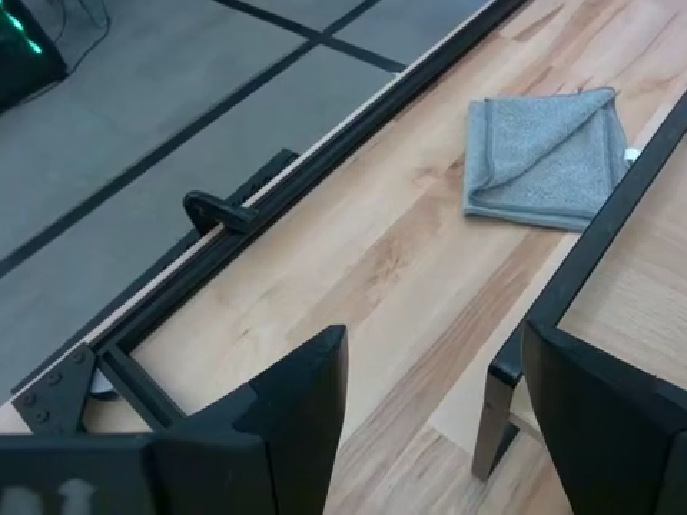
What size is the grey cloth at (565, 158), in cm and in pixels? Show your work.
Actual size ≈ 14.6 cm
Edges: (465, 158), (623, 158)
Apparent size = 623 − 465 = 158 px
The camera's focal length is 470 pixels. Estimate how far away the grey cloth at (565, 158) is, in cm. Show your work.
Distance from the camera = focal length × actual size ÷ apparent size = 470 × 14.6 ÷ 158 = 43.4 cm
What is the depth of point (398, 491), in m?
0.30
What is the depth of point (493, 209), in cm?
41.7
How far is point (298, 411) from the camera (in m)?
0.07
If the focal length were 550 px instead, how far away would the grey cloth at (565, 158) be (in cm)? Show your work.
Distance from the camera = focal length × actual size ÷ apparent size = 550 × 14.6 ÷ 158 = 50.8 cm
